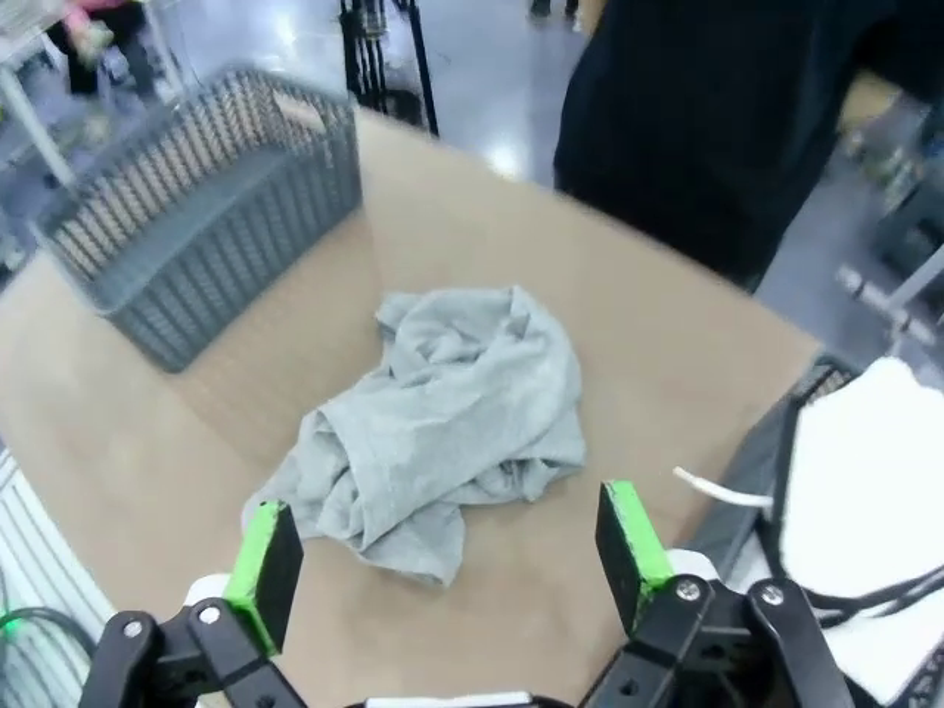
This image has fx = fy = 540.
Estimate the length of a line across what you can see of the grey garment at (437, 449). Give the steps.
Real size ≈ 24.0 cm
Edge pixels: (363, 558), (537, 303)
Size in the image = √((537 - 363)² + (558 - 303)²) = 309 px
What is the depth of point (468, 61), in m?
2.175
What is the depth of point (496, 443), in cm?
36.7
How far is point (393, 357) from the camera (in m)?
0.436
